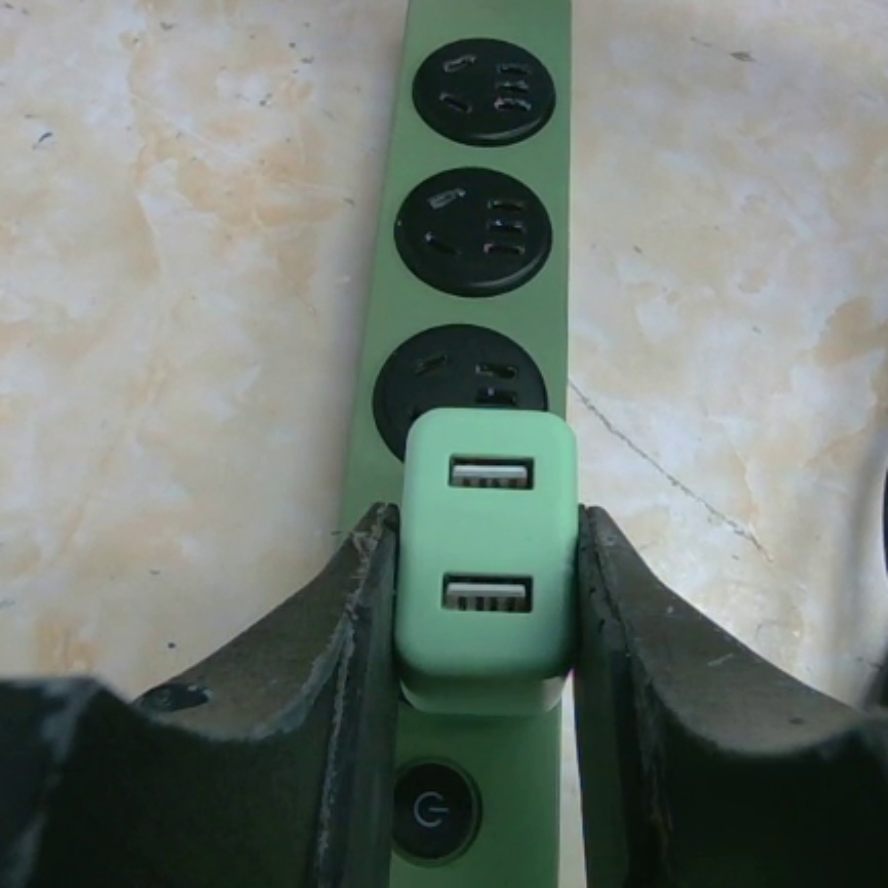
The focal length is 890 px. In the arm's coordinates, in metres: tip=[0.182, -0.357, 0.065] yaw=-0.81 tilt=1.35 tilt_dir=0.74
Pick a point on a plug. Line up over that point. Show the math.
Plug: pixel (491, 464)
Going straight down, the gripper lands at: (490, 529)
Offset right in the image ≈ -0.001 m
Offset up in the image ≈ 0.003 m
Image right, in the arm's axes = (cos(yaw), sin(yaw)) = (cos(-0.81), sin(-0.81)) = (0.689, -0.724)
Image up, in the arm's axes = (-sin(yaw), cos(yaw)) = (0.724, 0.689)
Move = offset right * image right + offset up * image up = -0.001 * (0.689, -0.724) + 0.003 * (0.724, 0.689) = (0.001, 0.003) m
Target = tip + move = (0.182, -0.357) + (0.001, 0.003) = (0.183, -0.354) m
Distance to move = sqrt(0.001^2 + 0.003^2) = 0.003 m
Lined up already (within 0.02 m)? 0.003 < 0.02, so yes
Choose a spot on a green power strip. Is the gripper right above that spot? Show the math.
Green power strip: pixel (478, 290)
Going straight down, the gripper lands at: (490, 529)
Offset right in the image ≈ 0.001 m
Offset up in the image ≈ 0.066 m
Image right, in the arm's axes = (cos(yaw), sin(yaw)) = (cos(-0.81), sin(-0.81)) = (0.689, -0.724)
Image up, in the arm's axes = (-sin(yaw), cos(yaw)) = (0.724, 0.689)
Move = offset right * image right + offset up * image up = 0.001 * (0.689, -0.724) + 0.066 * (0.724, 0.689) = (0.048, 0.045) m
Target = tip + move = (0.182, -0.357) + (0.048, 0.045) = (0.230, -0.312) m
Distance to move = sqrt(0.048^2 + 0.045^2) = 0.066 m
Lined up (within 0.02 m)? 0.066 >= 0.02, so no
